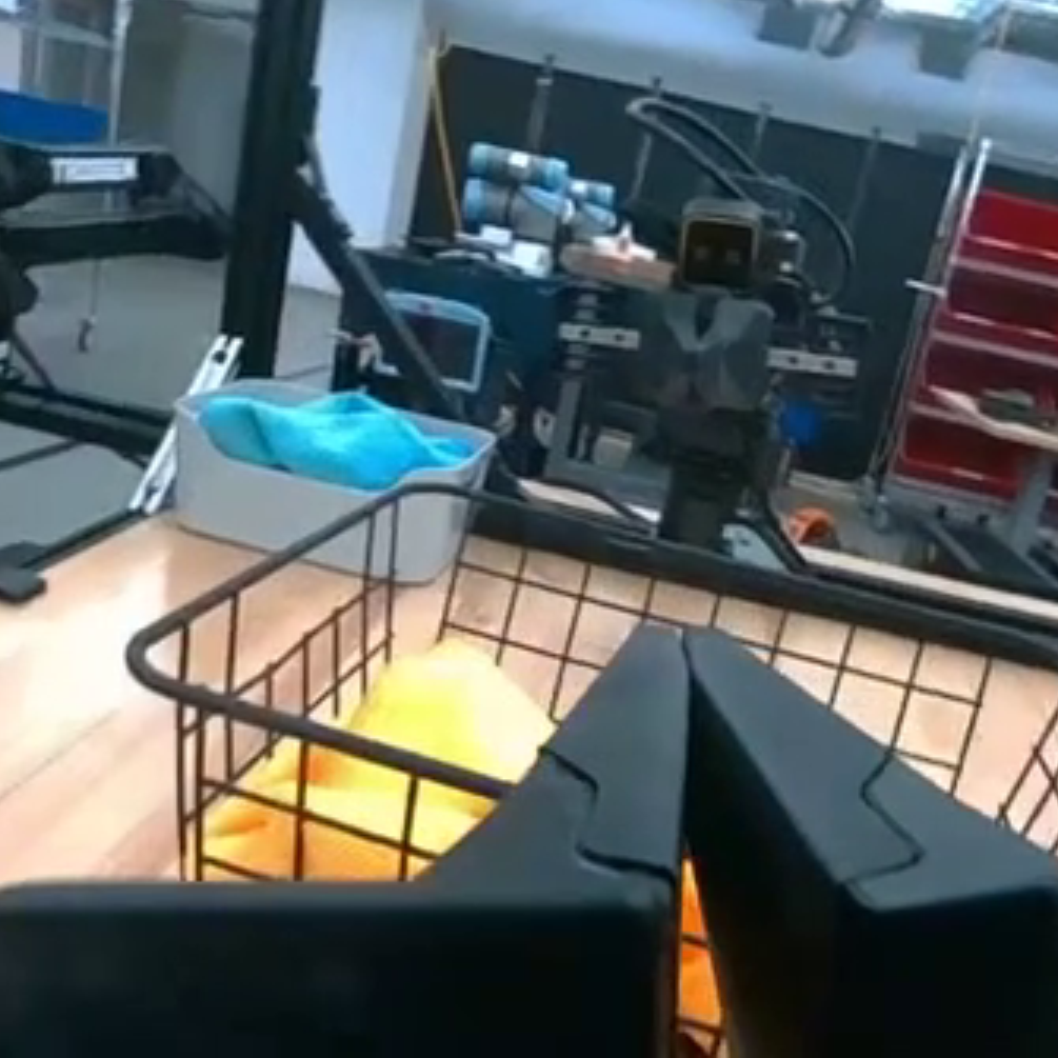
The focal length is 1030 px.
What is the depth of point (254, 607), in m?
0.570
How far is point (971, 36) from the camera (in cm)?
402.4
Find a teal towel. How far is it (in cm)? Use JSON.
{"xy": [339, 440], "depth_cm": 63.0}
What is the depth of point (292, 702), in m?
0.482
